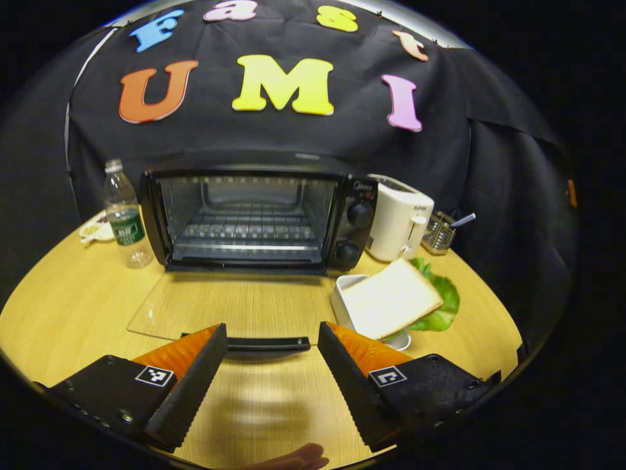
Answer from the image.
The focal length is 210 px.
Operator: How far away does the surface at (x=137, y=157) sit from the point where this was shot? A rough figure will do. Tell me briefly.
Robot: 47cm, roughly.
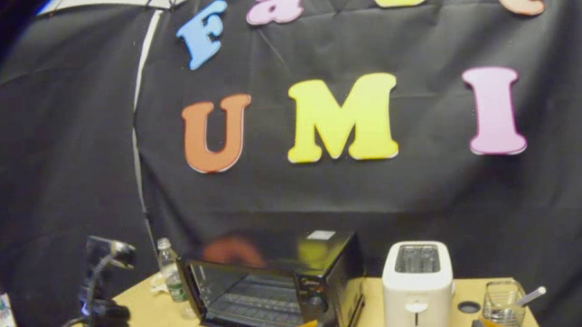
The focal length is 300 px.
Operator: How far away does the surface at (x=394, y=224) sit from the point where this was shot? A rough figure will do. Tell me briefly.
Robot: 79cm, roughly.
